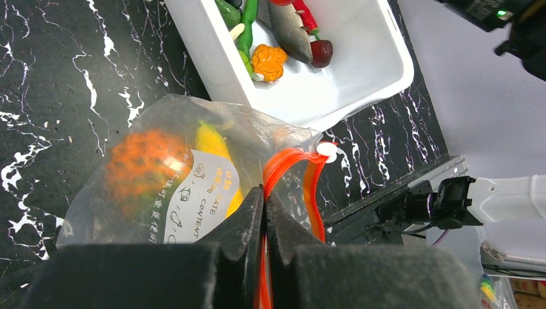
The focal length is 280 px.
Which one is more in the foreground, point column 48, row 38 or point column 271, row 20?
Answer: point column 48, row 38
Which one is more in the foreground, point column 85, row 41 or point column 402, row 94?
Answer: point column 85, row 41
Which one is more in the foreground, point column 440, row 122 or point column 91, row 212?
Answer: point column 91, row 212
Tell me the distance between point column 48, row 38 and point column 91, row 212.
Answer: about 218 mm
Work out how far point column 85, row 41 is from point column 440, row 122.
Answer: about 797 mm
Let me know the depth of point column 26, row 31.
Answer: about 321 mm
